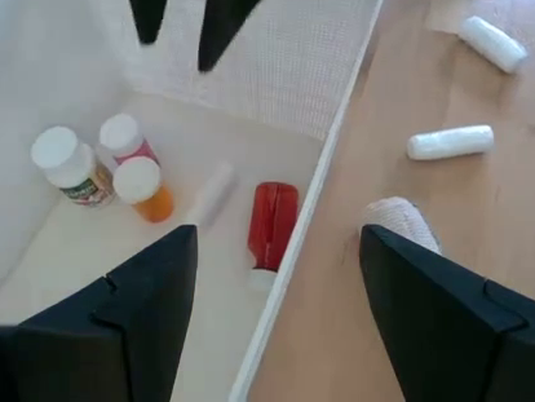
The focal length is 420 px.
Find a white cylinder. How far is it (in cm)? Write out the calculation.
Position in the image: (461, 141)
Edge pixels: (407, 149), (492, 136)
Span in pixels = √((492 - 407)² + (149 - 136)²) = 86 px
Actual span ≈ 8.5 cm
Distance = focal length × actual span / span in pixels = 420 × 8.5 / 86 = 41.5 cm
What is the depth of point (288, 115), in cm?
45.5
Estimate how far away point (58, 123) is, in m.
0.430
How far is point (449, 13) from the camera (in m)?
0.535
